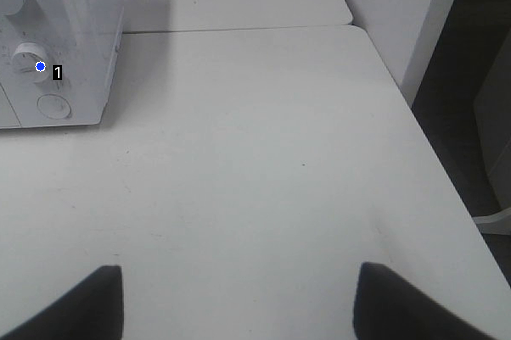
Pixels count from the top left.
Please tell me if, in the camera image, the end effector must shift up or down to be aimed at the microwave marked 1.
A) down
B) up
B
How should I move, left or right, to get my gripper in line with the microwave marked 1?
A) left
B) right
A
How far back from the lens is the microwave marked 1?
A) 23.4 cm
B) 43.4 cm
B
